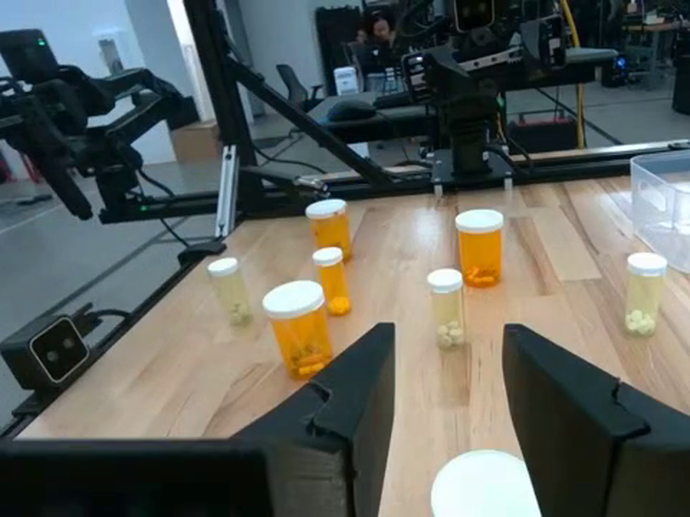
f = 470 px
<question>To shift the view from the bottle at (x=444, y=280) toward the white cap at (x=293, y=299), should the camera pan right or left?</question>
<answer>left</answer>
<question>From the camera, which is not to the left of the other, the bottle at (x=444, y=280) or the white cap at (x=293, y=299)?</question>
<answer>the bottle</answer>
